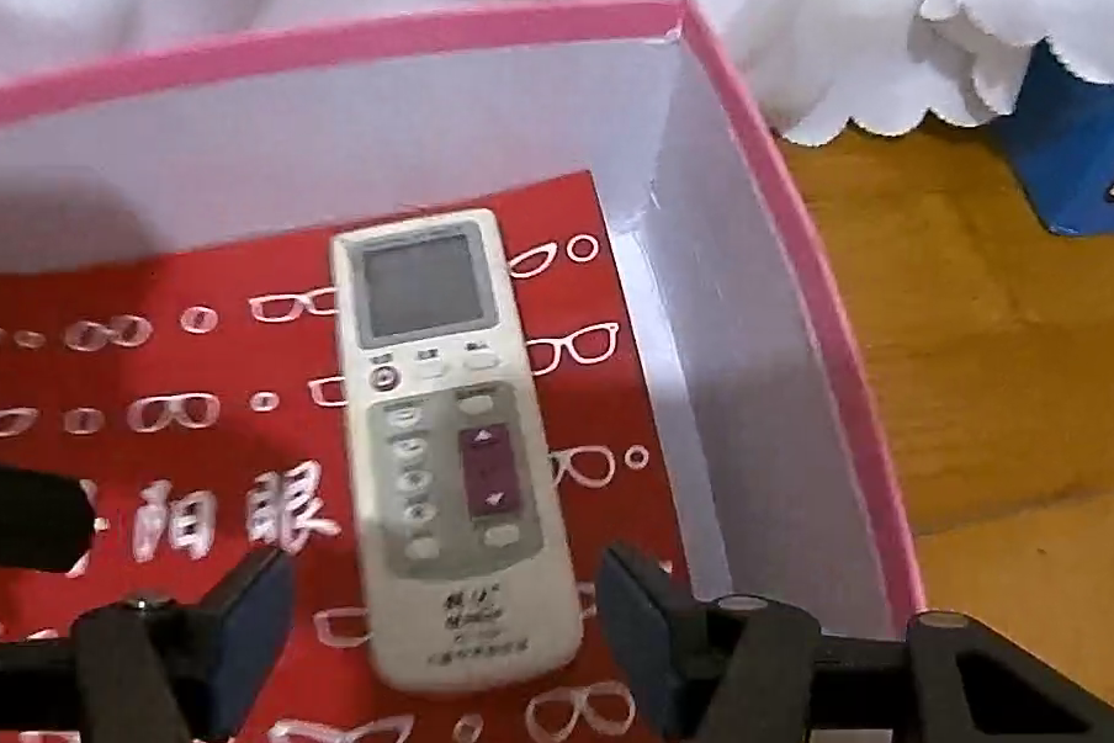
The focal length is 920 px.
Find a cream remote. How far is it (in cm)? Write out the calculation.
Pixel: (468, 579)
Edge pixels: (351, 469), (545, 439)
Size in pixels = sqrt((545 - 351)^2 + (469 - 439)^2) = 196 px
Physical size ≈ 5.2 cm
Depth = focal length * physical size / size in pixels = 920 * 5.2 / 196 = 24.4 cm
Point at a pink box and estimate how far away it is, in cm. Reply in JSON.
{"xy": [222, 139], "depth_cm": 26.9}
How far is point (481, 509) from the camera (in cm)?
23.4
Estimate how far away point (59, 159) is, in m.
0.26
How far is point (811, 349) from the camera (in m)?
0.20
